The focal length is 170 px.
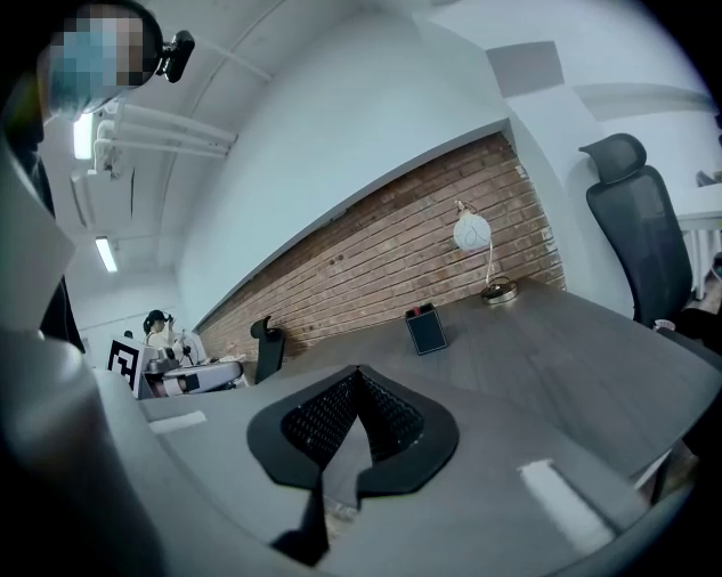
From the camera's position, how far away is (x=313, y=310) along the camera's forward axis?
1183 millimetres

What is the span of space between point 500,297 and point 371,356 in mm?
516

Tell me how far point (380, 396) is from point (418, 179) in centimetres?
91.7

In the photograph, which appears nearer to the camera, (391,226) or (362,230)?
(391,226)

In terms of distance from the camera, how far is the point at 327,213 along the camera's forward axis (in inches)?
33.69

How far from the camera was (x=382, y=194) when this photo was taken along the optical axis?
0.82 meters

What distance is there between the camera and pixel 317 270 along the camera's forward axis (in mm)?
1098

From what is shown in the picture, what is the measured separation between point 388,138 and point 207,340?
4249 millimetres

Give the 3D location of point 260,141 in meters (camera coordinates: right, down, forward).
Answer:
(-0.788, -1.133, 0.968)

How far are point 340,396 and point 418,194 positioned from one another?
2.919 feet

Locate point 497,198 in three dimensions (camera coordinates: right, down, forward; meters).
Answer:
(0.617, -0.398, 0.594)

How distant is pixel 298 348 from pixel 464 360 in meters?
1.29

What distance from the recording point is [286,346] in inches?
55.62

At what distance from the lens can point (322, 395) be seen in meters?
0.08

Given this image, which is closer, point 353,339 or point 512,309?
point 512,309

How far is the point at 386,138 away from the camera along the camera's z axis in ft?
2.05

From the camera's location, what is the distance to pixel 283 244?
1011 mm

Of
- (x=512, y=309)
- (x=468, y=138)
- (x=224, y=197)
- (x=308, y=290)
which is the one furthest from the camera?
(x=224, y=197)

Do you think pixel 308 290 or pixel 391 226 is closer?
pixel 391 226

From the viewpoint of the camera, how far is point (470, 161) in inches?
23.75

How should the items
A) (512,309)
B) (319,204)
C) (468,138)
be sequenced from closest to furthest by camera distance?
(512,309)
(468,138)
(319,204)

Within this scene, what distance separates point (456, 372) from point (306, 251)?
3.496 feet

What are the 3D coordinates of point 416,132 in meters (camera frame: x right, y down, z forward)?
(0.243, -0.674, 0.565)
